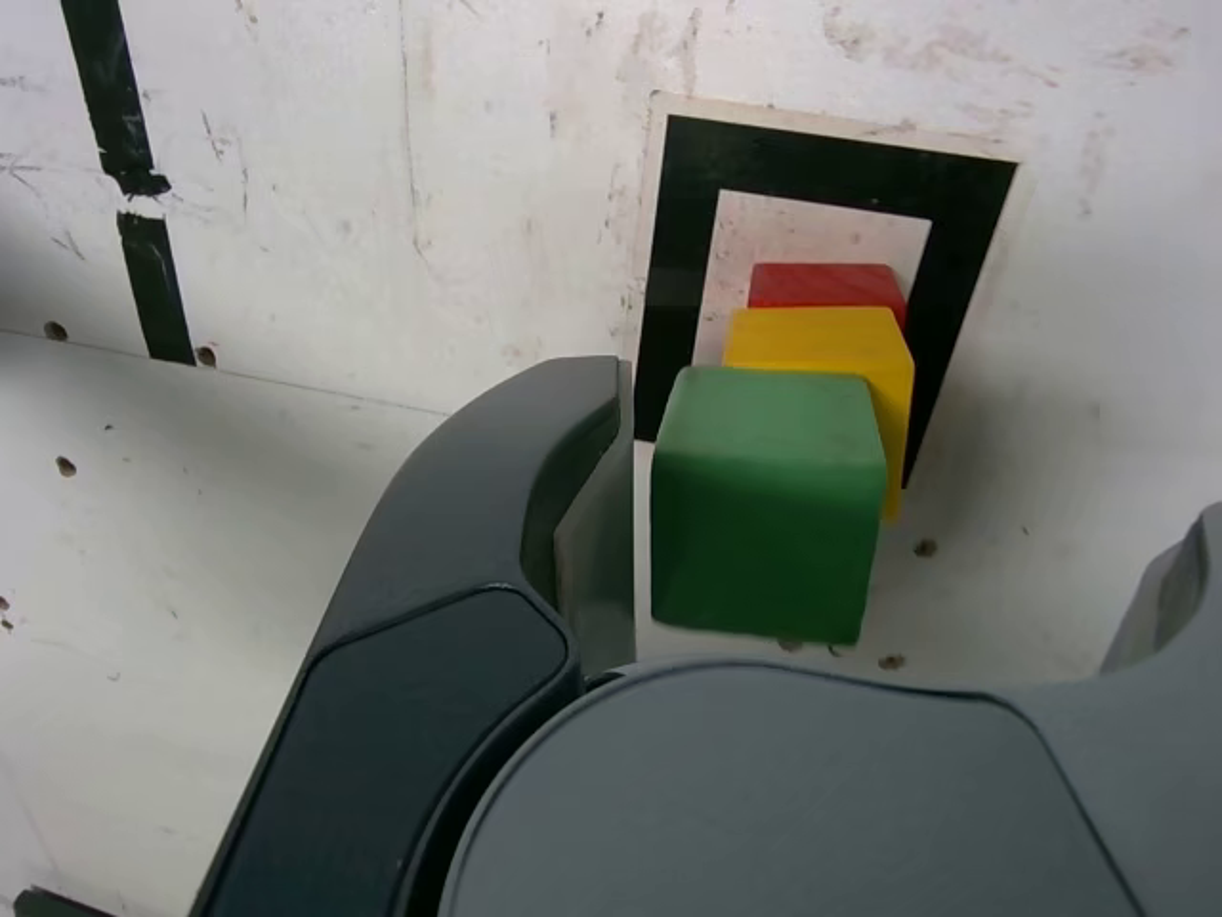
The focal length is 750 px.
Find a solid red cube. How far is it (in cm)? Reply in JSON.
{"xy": [778, 285], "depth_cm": 20.5}
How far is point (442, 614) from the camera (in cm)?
7.4
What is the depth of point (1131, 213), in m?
0.20
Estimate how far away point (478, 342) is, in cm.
26.0
